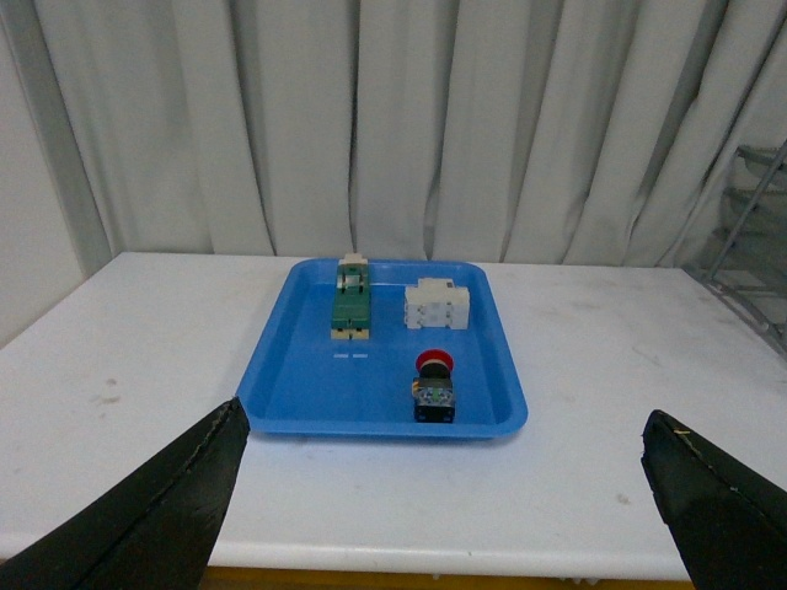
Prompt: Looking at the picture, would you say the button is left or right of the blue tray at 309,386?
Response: right

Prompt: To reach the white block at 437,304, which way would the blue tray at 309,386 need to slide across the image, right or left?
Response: right

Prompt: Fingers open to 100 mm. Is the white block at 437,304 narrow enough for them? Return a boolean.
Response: true

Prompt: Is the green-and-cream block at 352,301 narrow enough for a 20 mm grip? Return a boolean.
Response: false

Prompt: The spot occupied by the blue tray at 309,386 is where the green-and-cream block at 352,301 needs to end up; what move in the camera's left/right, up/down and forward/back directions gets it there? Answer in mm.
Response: 37 mm to the left / 87 mm down / 83 mm back

